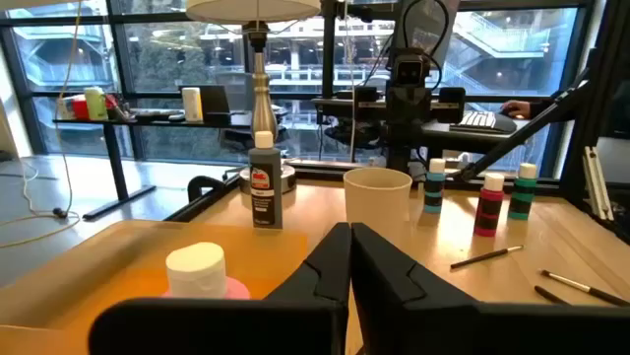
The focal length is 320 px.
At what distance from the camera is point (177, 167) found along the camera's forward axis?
3.90 m

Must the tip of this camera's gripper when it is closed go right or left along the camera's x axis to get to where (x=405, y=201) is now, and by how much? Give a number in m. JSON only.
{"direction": "right", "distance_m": 0.096}

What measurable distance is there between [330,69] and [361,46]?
4.585 feet

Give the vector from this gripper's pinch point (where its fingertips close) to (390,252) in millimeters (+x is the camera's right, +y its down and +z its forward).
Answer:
(8, -1, -29)

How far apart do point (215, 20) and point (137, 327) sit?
2.194ft

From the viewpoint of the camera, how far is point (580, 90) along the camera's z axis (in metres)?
0.61

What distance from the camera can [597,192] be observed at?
1.946ft

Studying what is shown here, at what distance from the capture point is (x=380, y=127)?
70.8cm

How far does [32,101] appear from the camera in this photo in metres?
3.71

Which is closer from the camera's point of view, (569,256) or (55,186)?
(569,256)

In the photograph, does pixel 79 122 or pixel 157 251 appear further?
pixel 79 122

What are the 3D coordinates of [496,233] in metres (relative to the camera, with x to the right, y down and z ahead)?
(0.295, 0.087, 0.523)

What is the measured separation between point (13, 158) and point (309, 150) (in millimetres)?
3598

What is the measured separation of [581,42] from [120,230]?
12.786 ft

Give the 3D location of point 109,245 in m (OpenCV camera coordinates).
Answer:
(-0.263, 0.081, 0.399)

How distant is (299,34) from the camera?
122.59 inches

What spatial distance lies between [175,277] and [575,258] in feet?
1.75

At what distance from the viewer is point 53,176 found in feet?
11.45

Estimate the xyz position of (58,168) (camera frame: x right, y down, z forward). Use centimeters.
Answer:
(-307.5, -14.8, 373.6)

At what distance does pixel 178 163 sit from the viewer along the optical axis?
13.304ft

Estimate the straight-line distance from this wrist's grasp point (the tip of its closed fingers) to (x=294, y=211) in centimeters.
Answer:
50.5

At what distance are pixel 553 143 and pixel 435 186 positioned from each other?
11.342 feet

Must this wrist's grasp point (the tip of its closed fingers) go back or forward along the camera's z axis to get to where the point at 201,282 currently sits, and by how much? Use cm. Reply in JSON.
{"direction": "forward", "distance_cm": 3.7}

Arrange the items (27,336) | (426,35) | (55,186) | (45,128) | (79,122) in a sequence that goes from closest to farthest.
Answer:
(27,336) < (426,35) < (79,122) < (55,186) < (45,128)

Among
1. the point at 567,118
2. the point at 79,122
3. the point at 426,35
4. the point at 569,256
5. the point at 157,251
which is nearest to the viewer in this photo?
the point at 157,251

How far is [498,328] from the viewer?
0.04m

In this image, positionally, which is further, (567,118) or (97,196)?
(97,196)
